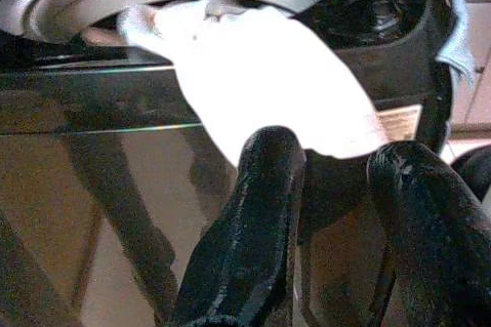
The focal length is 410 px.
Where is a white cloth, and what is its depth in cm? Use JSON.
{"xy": [253, 70], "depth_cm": 27.5}
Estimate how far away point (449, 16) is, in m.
0.322
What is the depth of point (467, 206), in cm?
6.9
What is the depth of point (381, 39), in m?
0.315
